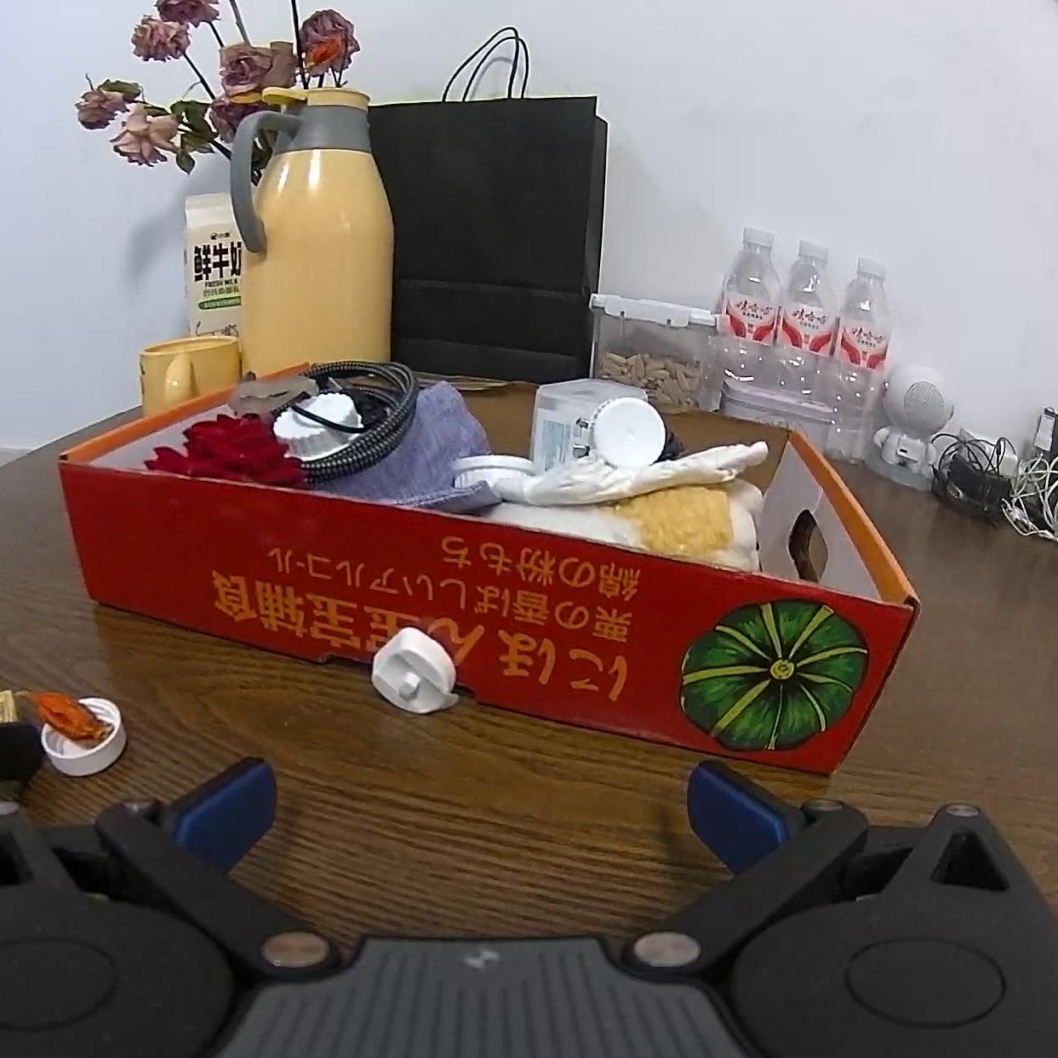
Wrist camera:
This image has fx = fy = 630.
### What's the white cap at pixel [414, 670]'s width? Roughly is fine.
Approx. 3 cm

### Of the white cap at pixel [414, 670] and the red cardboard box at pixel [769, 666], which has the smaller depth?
The red cardboard box

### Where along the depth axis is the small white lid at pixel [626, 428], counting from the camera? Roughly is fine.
Approx. 23 cm

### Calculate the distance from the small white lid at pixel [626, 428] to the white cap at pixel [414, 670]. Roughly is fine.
Approx. 12 cm

